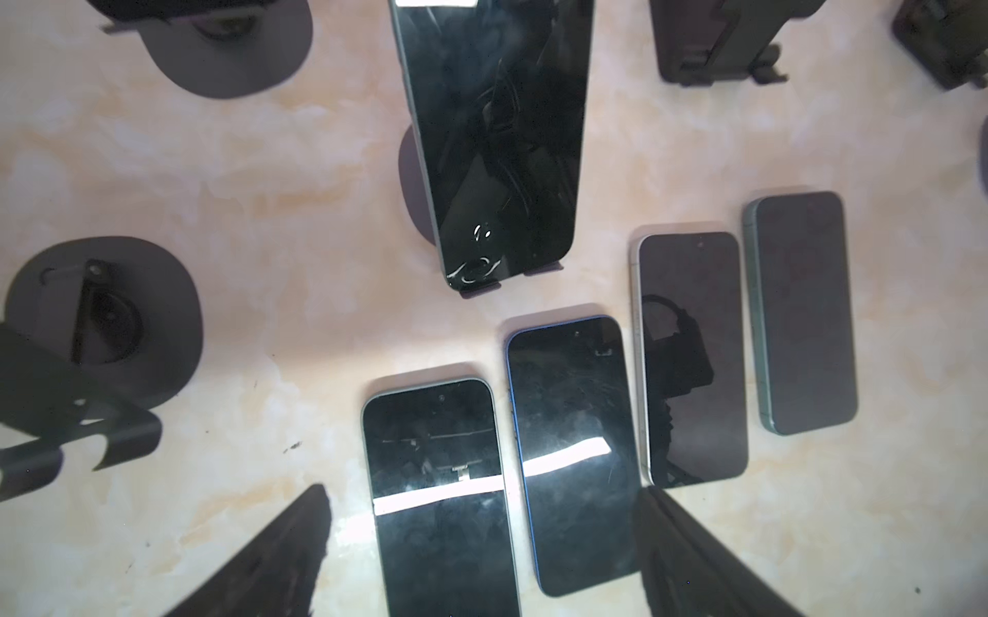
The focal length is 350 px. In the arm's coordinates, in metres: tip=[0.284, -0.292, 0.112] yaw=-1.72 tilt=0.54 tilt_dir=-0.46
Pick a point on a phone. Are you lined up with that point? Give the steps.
Phone: at (492, 139)
Spot straight below the gripper: (445, 418)
Gap right in the image ≈ 0.012 m
Gap up in the image ≈ 0.114 m
Image right, in the arm's axes = (cos(yaw), sin(yaw)) = (cos(-1.72), sin(-1.72)) = (-0.149, -0.989)
Image up, in the arm's axes = (-sin(yaw), cos(yaw)) = (0.989, -0.149)
Move = gap right * image right + gap up * image up = 0.012 * (-0.149, -0.989) + 0.114 * (0.989, -0.149) = (0.111, -0.029) m
New position = tip + move = (0.284, -0.292) + (0.111, -0.029) = (0.395, -0.321) m
Length of the move = sqrt(0.111^2 + (-0.029)^2) = 0.115 m
Lined up (within 0.02 m)? 0.115 >= 0.02, so no
